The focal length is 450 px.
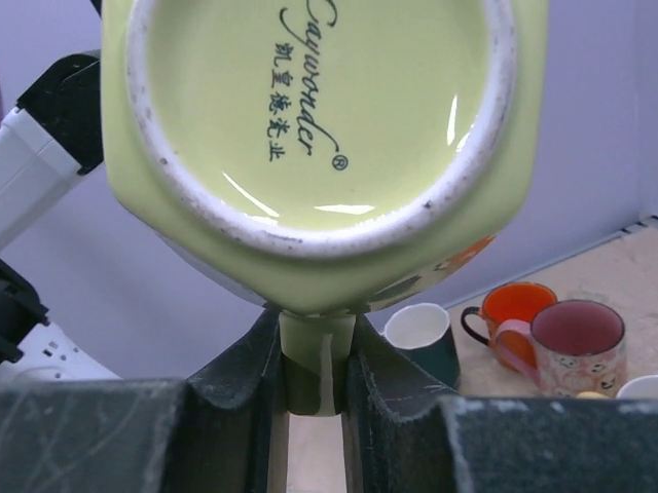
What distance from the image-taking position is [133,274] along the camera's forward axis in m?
0.678

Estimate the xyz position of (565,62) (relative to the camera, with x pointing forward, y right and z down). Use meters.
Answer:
(0.667, 0.351, -0.273)

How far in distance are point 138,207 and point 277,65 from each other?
3.6cm

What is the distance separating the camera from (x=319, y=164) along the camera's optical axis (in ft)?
0.268

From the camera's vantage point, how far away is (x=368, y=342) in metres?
0.104

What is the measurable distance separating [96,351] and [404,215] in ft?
2.550

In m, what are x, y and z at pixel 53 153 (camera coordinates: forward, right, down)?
(0.282, -0.177, -0.060)

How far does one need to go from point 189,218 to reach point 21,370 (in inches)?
15.12

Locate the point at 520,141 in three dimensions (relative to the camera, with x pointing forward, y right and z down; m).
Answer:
(0.084, 0.036, -0.020)

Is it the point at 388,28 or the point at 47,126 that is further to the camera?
the point at 47,126

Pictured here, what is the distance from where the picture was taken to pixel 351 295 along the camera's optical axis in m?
0.085

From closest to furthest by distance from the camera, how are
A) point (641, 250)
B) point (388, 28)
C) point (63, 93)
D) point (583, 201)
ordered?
point (388, 28)
point (63, 93)
point (641, 250)
point (583, 201)

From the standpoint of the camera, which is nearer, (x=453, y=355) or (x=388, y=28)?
(x=388, y=28)

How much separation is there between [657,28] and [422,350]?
22.28 inches

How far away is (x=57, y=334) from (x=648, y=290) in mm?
735

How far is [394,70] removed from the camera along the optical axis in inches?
3.18

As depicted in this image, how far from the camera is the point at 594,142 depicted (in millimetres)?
730

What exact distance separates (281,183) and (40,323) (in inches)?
16.47

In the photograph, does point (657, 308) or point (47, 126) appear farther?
point (657, 308)

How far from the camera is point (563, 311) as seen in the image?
0.491m

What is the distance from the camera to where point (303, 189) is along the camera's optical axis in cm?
8.1

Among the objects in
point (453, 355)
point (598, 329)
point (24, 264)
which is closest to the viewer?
point (598, 329)

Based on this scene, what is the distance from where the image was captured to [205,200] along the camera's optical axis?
7.6 centimetres
